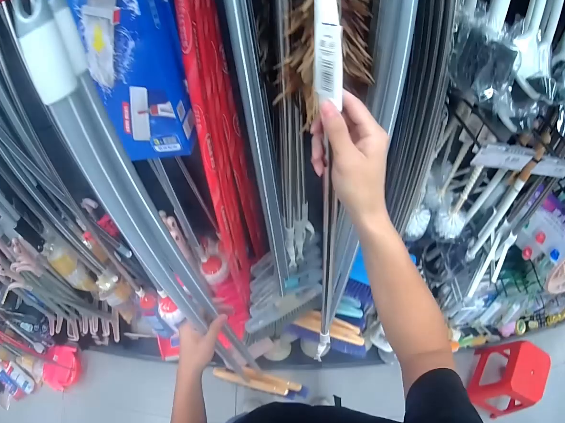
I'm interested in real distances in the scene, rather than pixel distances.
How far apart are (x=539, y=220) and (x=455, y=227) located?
1.236ft

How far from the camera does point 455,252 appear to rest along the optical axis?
746mm

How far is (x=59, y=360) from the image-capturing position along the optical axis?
4.324 feet

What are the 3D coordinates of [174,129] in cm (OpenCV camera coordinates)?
(-16.9, -13.3, 43.3)

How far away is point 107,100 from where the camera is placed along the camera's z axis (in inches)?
14.52

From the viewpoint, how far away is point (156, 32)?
1.032ft

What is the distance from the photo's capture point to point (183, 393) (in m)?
0.396

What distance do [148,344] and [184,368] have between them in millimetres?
1178

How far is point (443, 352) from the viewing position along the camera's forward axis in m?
0.328

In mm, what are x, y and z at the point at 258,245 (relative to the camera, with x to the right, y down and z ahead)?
(-85, 119, 1016)

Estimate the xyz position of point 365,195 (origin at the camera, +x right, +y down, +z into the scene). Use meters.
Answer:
(0.081, -0.016, 0.279)

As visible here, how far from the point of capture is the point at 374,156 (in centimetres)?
26.9

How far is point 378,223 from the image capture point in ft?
0.971

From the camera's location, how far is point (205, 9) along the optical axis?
404 millimetres
